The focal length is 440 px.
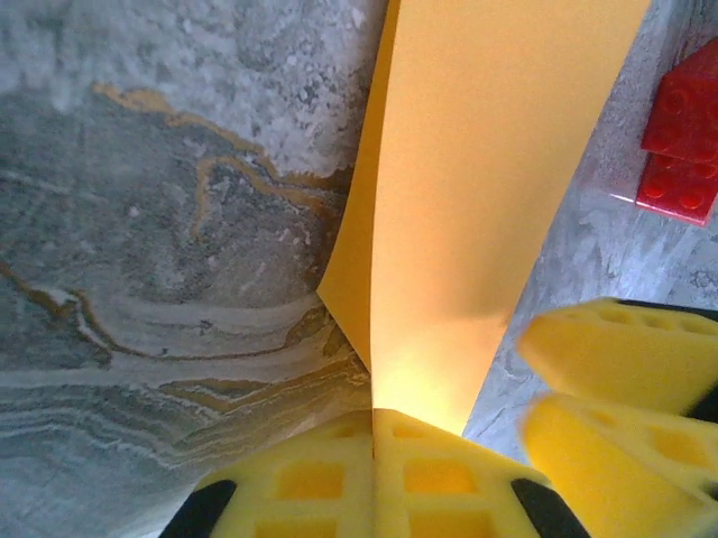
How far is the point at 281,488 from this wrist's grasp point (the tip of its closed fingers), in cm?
2.9

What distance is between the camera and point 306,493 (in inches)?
2.71

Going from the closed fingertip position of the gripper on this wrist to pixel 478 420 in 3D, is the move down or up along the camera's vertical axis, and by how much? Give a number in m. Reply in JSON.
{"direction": "down", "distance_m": 0.033}

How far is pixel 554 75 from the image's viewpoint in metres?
0.111

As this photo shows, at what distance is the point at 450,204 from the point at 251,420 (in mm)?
63

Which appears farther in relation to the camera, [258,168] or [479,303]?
[479,303]

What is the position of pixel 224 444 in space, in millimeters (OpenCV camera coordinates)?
(-27, 33, 84)

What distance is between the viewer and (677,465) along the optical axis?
3.39 inches

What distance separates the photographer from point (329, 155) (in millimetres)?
72

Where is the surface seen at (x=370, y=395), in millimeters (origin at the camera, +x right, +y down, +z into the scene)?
(2, 33, 116)

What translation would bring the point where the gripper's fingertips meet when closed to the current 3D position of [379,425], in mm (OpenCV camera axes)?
(1, -7, -13)

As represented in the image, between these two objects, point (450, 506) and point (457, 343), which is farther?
point (457, 343)

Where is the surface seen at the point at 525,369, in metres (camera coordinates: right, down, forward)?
(0.079, 0.049, 0.216)

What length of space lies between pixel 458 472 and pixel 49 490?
2.35 inches

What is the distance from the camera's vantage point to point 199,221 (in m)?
0.060

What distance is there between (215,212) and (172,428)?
0.124 feet

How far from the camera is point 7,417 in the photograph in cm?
5.3

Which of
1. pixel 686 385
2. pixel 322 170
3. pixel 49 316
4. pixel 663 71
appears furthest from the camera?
pixel 663 71

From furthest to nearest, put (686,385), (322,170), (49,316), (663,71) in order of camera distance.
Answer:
(663,71), (686,385), (322,170), (49,316)

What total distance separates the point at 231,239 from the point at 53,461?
39 millimetres

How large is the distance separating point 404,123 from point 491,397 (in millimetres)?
153

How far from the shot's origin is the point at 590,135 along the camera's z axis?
146mm

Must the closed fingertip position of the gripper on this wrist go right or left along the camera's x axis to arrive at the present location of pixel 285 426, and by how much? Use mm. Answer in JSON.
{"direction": "left", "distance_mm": 18}

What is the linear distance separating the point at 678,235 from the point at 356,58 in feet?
1.446

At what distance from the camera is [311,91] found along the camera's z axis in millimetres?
64

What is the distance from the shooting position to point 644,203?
22.7cm

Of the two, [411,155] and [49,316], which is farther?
[411,155]
